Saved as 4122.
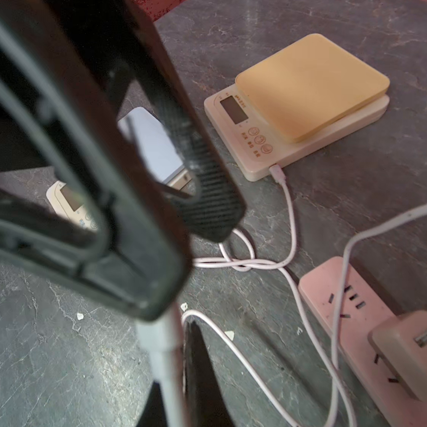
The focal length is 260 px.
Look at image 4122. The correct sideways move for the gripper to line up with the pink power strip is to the right.
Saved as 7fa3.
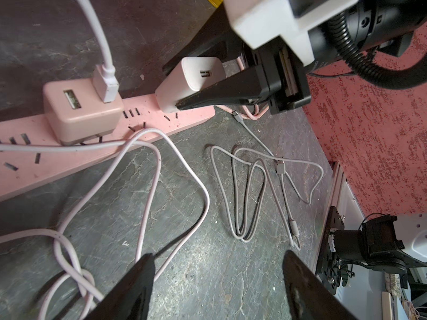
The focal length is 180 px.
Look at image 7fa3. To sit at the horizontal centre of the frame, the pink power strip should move right.
